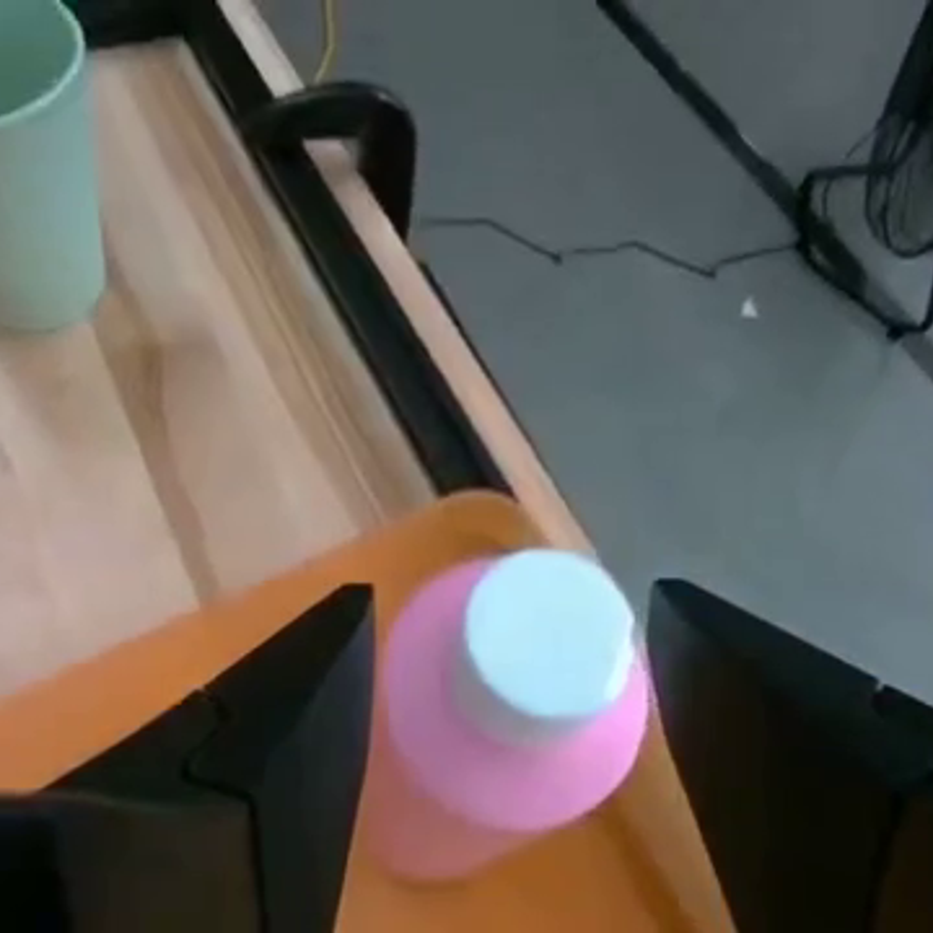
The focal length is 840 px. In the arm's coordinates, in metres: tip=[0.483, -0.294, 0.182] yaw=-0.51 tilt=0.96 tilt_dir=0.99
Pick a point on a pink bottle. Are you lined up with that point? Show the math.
Pink bottle: pixel (506, 714)
Spot straight below the gripper: (504, 661)
Error right in the image ≈ 0.001 m
Error up in the image ≈ -0.005 m
Image right, in the arm's axes = (cos(yaw), sin(yaw)) = (cos(-0.51), sin(-0.51)) = (0.873, -0.488)
Image up, in the arm's axes = (-sin(yaw), cos(yaw)) = (0.488, 0.873)
Move = error right · image right + error up · image up = 0.001 · (0.873, -0.488) + (-0.005) · (0.488, 0.873) = (-0.002, -0.005) m
Goal = tip + move = (0.483, -0.294) + (-0.002, -0.005) = (0.481, -0.299) m
Length of the move = √((-0.002)² + (-0.005)²) = 0.005 m
Lined up (within 0.02 m)? 0.005 < 0.02, so yes
